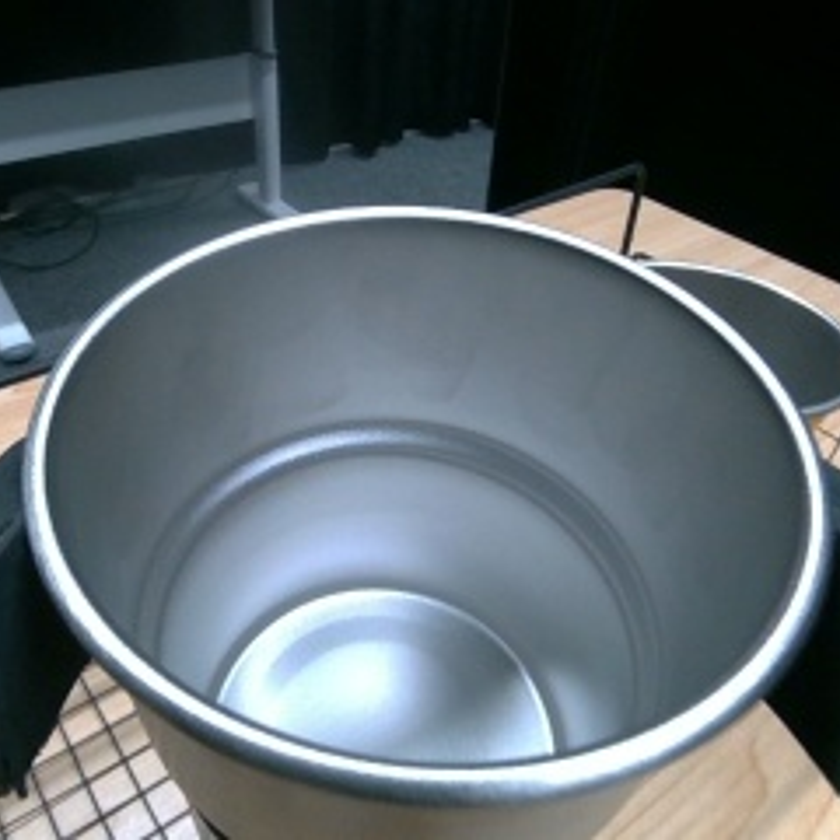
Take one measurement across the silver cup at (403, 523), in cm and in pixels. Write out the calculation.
Real span ≈ 6.6 cm
Edges: (29, 523), (827, 523)
Span in pixels = 827 - 29 = 798 px
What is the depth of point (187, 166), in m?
2.135
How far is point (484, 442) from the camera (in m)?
0.105
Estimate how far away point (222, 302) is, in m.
0.088
